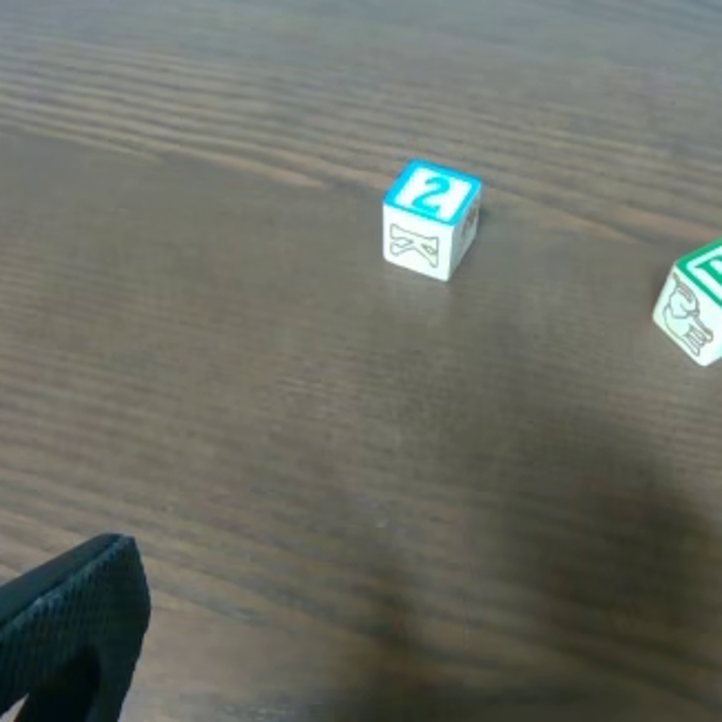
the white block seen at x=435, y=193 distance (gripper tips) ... 0.189 meters
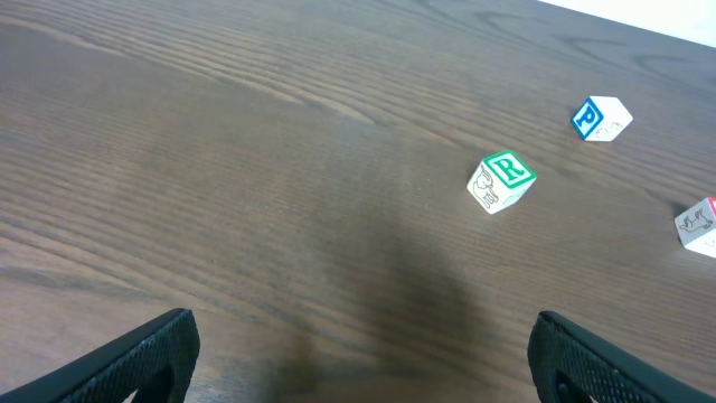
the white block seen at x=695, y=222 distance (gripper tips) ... 0.309 meters
